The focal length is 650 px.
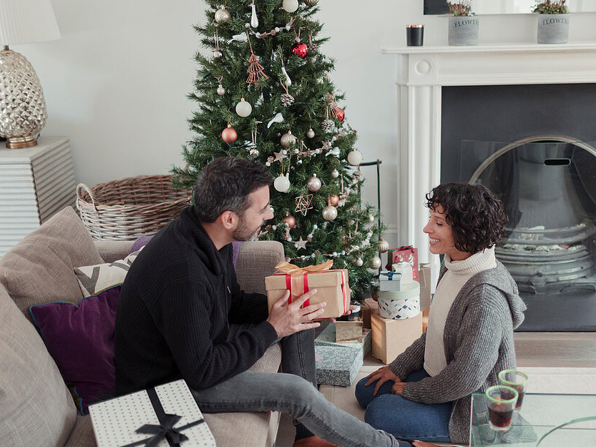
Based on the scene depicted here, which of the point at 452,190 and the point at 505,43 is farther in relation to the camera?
the point at 505,43

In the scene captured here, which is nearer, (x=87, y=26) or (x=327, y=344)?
(x=327, y=344)

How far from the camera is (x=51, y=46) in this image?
330 centimetres

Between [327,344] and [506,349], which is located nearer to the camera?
[506,349]

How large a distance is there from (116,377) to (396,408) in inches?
33.0

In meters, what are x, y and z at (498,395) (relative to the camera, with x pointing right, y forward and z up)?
(0.49, 1.58, -0.42)

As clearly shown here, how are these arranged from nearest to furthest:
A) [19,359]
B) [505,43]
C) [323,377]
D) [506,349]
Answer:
[19,359], [506,349], [323,377], [505,43]

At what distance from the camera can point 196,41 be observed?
3.24 m

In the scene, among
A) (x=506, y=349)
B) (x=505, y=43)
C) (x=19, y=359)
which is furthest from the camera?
(x=505, y=43)

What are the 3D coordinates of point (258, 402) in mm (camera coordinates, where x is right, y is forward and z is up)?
(-104, 1742, -476)

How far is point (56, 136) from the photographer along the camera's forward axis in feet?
11.2

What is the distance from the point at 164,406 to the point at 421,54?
2.03 m

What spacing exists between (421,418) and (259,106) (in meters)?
1.28

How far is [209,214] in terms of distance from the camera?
1.77 m

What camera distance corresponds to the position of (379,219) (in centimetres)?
305

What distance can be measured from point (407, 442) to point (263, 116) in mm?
1295

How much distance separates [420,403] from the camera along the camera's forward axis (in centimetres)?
201

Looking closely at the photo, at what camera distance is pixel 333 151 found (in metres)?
2.80

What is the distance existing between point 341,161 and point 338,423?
1221 millimetres

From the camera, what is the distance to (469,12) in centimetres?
293

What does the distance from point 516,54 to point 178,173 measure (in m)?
1.58

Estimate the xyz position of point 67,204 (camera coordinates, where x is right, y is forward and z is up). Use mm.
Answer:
(-1170, 3383, 98)

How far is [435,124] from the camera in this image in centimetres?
306
